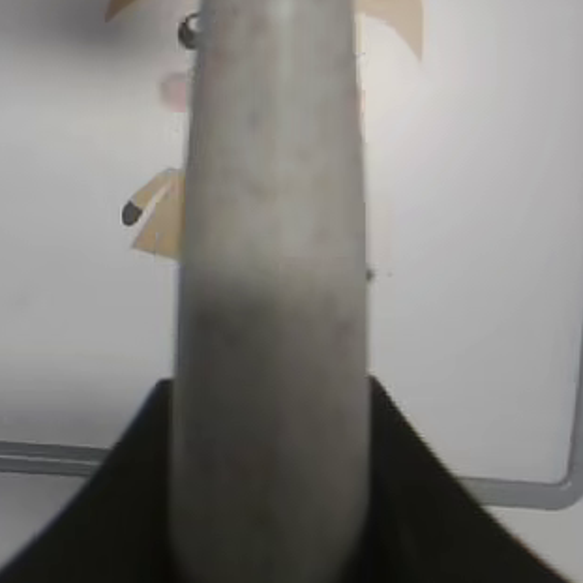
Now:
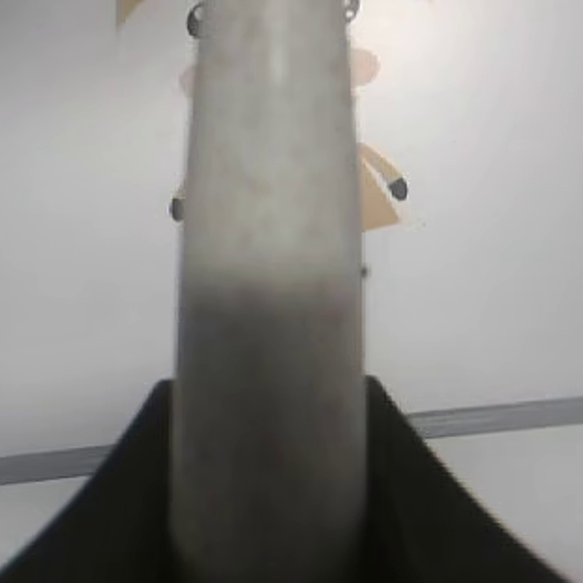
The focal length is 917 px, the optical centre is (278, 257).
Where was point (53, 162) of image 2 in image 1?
[10, 139]
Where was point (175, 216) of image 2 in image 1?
[127, 221]
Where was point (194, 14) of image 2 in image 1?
[187, 24]
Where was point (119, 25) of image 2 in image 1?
[108, 20]
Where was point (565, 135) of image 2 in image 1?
[521, 220]
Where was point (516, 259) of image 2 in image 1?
[452, 331]
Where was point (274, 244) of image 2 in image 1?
moved
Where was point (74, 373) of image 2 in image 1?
out of view
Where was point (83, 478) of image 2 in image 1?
out of view
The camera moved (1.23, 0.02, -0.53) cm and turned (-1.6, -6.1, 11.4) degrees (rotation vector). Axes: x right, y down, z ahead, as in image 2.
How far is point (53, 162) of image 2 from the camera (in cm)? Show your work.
In image 1: (10, 139)
Lens distortion: small
Without the rotation = (10, 139) rotated by (1.6, 6.1, -11.4) degrees = (92, 161)
Shift in x = 92 - 53 = 39 px
Pixels from centre = 92 - 278 = -186 px
Depth = (focal length * move right - pixels from centre * move ahead) / shift = (917 * 1.23 - (-186) * (-0.53)) / 39 = (1127.91 - 98.58) / 39 = 1029.33 / 39 = 26.4 cm
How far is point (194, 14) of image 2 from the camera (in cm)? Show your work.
In image 1: (187, 24)
Lens distortion: small
Without the rotation = (187, 24) rotated by (1.6, 6.1, -11.4) degrees = (237, 12)
Shift in x = 237 - 194 = 43 px
Pixels from centre = 237 - 278 = -41 px
Depth = (focal length * move right - pixels from centre * move ahead) / shift = (917 * 1.23 - (-41) * (-0.53)) / 43 = (1127.91 - 21.73) / 43 = 1106.18 / 43 = 25.7 cm
